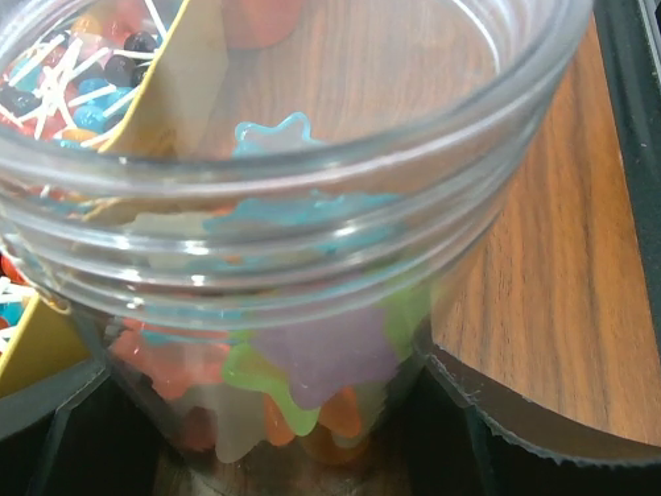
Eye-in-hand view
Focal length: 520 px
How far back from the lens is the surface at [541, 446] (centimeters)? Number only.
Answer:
6.7
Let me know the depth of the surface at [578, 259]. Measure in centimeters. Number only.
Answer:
17.5
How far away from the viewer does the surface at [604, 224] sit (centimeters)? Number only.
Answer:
18.4
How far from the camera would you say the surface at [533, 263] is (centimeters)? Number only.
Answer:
17.4
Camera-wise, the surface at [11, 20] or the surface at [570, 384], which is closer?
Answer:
surface at [11, 20]
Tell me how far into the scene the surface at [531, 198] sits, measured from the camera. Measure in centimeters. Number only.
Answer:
19.0
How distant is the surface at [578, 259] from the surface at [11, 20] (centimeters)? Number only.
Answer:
17.0
